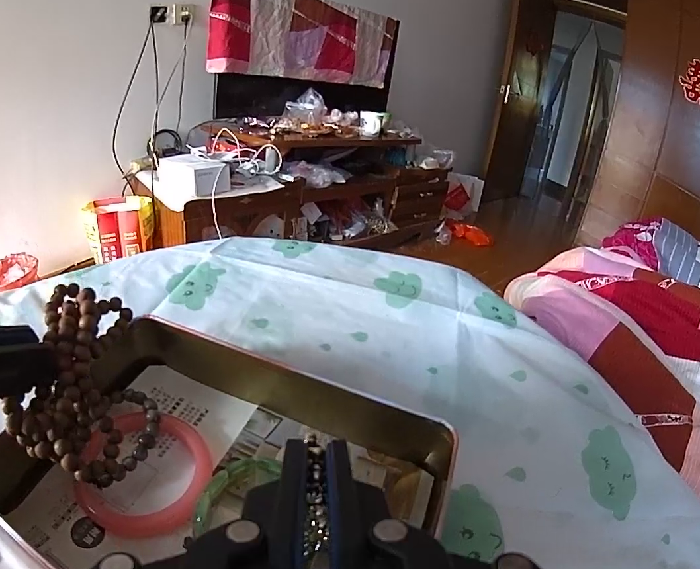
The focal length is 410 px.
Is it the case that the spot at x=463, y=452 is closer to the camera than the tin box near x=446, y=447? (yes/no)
No.
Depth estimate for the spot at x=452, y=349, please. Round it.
Around 12 in.
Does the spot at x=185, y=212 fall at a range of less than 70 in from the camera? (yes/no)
Yes.
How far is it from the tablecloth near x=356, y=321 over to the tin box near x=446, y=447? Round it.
Around 6 in.
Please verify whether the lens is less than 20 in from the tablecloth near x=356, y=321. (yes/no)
Yes.
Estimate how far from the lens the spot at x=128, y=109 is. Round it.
Around 47 in.
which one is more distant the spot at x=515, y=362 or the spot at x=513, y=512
The spot at x=515, y=362.
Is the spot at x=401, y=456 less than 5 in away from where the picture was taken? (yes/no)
No.
